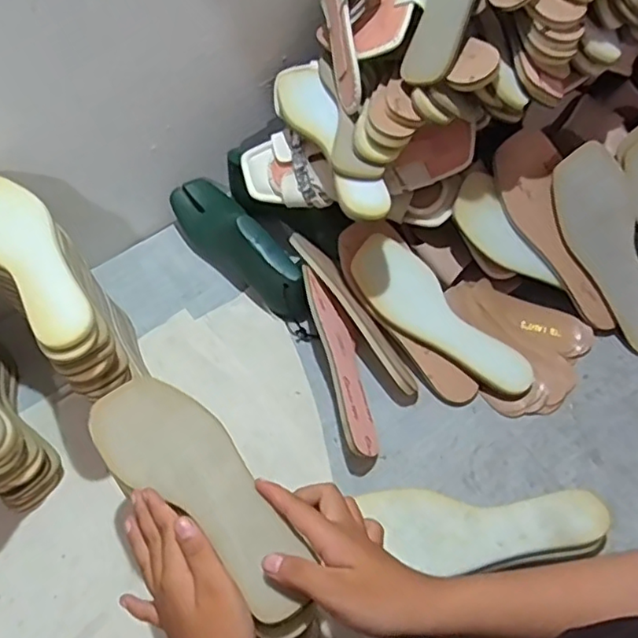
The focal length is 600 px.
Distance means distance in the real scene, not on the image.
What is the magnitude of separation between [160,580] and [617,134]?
2.142 ft

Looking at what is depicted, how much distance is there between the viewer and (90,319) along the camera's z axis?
1.700ft

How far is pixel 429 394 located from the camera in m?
0.672

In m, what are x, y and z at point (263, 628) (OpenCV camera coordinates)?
(-0.037, 0.208, 0.401)

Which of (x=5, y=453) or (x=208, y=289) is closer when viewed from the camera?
(x=5, y=453)

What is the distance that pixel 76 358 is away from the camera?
51.5 cm

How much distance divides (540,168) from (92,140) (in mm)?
498

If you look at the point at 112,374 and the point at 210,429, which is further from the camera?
the point at 112,374

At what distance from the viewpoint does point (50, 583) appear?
1.891 feet

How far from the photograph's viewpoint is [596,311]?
0.686m

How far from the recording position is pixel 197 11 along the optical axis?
64.9cm

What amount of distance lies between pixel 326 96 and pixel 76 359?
0.400 m

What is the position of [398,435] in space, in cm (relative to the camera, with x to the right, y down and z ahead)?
(8.6, 12.6, 64.7)

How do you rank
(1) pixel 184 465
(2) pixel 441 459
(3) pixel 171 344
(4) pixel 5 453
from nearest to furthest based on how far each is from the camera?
(1) pixel 184 465
(4) pixel 5 453
(2) pixel 441 459
(3) pixel 171 344

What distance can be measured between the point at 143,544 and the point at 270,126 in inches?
22.08

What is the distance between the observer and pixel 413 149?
67.9 cm

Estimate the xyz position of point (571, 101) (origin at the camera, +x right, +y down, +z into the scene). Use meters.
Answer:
(0.302, -0.261, 0.724)

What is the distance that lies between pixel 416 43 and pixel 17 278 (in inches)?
17.65

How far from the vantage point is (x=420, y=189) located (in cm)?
69.1

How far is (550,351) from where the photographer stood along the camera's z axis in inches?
26.80

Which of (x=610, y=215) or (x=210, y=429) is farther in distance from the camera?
(x=610, y=215)

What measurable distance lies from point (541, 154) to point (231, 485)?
0.497 m

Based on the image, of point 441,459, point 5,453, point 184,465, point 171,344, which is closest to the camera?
point 184,465
